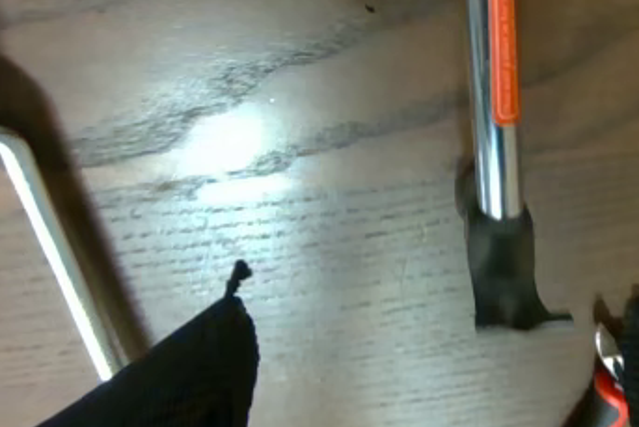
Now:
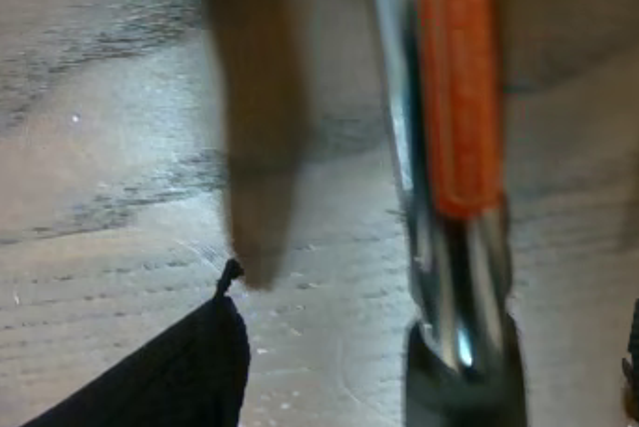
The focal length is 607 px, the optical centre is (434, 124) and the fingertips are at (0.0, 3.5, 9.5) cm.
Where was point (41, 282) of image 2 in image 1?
[223, 211]
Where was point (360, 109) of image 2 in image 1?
[434, 96]
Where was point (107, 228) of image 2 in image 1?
[273, 172]
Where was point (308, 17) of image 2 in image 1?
[411, 42]
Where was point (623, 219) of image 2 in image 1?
[587, 170]
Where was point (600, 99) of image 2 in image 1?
[570, 91]
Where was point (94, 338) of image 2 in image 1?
[245, 255]
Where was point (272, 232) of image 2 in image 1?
[372, 177]
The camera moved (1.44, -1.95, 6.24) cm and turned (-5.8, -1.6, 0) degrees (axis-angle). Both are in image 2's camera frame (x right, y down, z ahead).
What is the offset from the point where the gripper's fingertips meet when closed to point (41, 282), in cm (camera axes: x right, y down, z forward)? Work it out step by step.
Match in image 1: (223, 211)
Lens distortion: small
With the camera's turn undone = (223, 211) rotated by (5.8, 1.6, 0) degrees = (244, 148)
Shift in x = 244 - 41 = 203 px
Pixels from centre = 244 - 434 = -190 px
Depth = (focal length × move right - pixels from centre × move ahead) / shift = (607 × 1.44 - (-190) × 6.24) / 203 = (874.08 - (-1185.6)) / 203 = 2059.68 / 203 = 10.1 cm
Right of the camera = (x - centre x) × depth / focal length = (41 - 434) × 10.1 / 607 = -6.5 cm
Down from the camera = (y - centre y) × depth / focal length = (282 - 124) × 10.1 / 607 = 2.6 cm
From the fingertips = (right, down, depth) - fingertips = (-6.5, 2.6, 10.1) - (0.0, 3.5, 9.5) = (-6.5, -0.9, 0.6) cm
Between the fingers? no
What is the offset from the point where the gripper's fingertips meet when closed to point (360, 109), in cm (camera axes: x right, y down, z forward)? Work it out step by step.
Match in image 1: (434, 96)
Lens distortion: small
With the camera's turn undone = (434, 96) rotated by (5.8, 1.6, 0) degrees = (451, 34)
Shift in x = 451 - 360 = 91 px
Pixels from centre = 451 - 434 = 17 px
Depth = (focal length × move right - pixels from centre × move ahead) / shift = (607 × 1.44 - 17 × 6.24) / 91 = (874.08 - 106.08) / 91 = 768 / 91 = 8.4 cm
Right of the camera = (x - centre x) × depth / focal length = (360 - 434) × 8.4 / 607 = -1.0 cm
Down from the camera = (y - centre y) × depth / focal length = (109 - 124) × 8.4 / 607 = -0.2 cm
From the fingertips = (right, down, depth) - fingertips = (-1.0, -0.2, 8.4) - (0.0, 3.5, 9.5) = (-1.0, -3.7, -1.1) cm
Between the fingers? no
